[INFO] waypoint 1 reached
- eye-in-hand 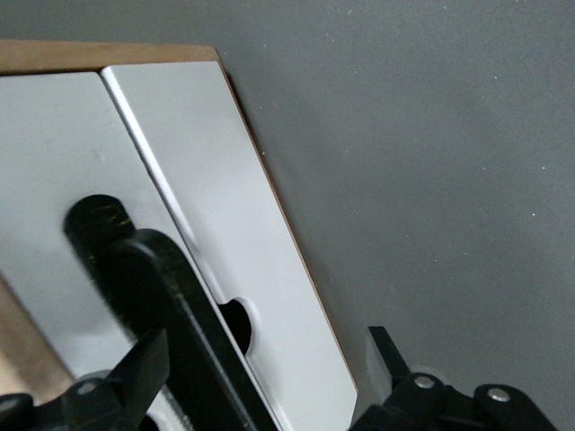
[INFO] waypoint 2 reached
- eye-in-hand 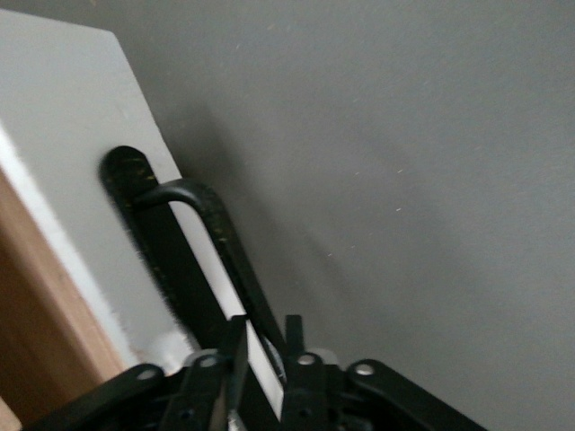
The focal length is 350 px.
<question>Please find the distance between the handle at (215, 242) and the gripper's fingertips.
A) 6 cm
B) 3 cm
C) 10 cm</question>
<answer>A</answer>
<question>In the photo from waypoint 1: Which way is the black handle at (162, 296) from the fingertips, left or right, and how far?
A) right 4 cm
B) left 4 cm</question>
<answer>B</answer>
